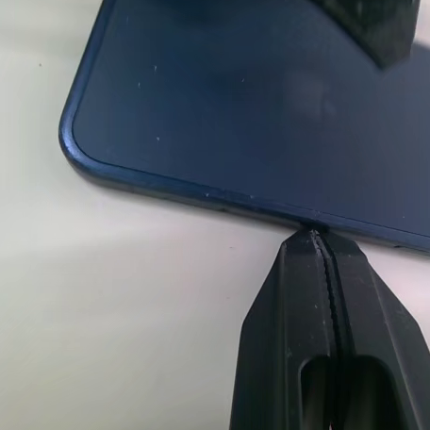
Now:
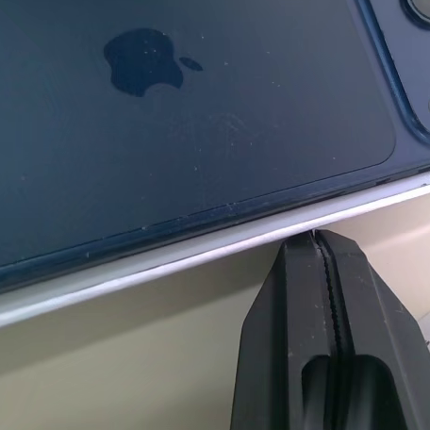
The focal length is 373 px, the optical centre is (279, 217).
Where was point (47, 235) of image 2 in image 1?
moved
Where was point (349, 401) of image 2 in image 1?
on the gripper
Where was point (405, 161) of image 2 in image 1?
moved
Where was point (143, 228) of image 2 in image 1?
moved
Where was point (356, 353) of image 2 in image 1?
on the gripper
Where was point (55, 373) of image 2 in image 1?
out of view
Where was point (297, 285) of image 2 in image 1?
on the gripper
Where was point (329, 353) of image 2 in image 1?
on the gripper
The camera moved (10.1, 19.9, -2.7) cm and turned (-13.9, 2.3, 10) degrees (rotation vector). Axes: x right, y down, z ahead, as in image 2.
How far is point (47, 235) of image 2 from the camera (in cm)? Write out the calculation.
In image 1: it moved, so can't triangulate
Depth ≈ 6.7 cm
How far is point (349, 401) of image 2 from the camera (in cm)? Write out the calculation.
In image 1: it moves with the camera, so can't triangulate
Depth ≈ 6.1 cm
